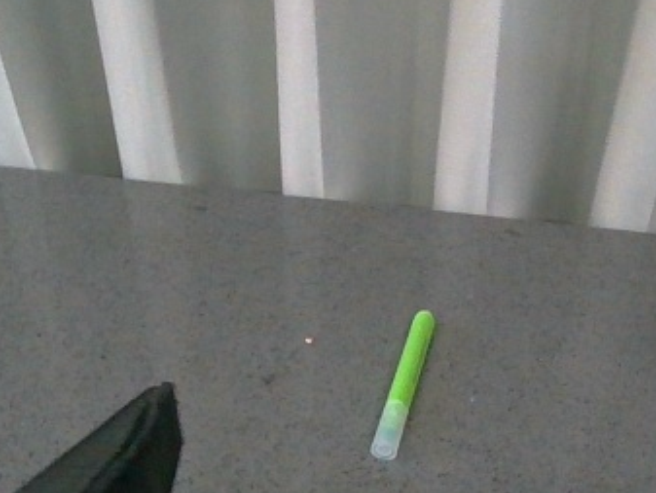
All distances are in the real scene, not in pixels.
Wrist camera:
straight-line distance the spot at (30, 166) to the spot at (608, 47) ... 0.548 meters.
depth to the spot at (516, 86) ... 0.630 meters.
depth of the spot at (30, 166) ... 0.779 meters.
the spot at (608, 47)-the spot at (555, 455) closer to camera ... The spot at (555, 455).
